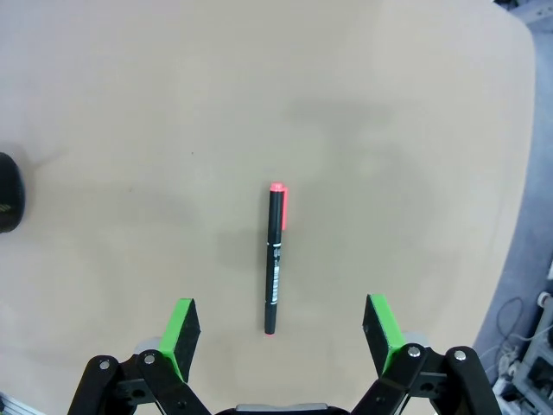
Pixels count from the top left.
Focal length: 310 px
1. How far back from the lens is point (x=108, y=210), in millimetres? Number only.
243
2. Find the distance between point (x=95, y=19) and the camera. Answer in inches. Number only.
8.1
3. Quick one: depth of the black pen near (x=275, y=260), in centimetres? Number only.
25.1
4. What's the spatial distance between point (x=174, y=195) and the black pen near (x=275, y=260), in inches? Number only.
3.8
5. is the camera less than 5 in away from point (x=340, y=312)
no
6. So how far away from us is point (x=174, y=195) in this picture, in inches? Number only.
9.6
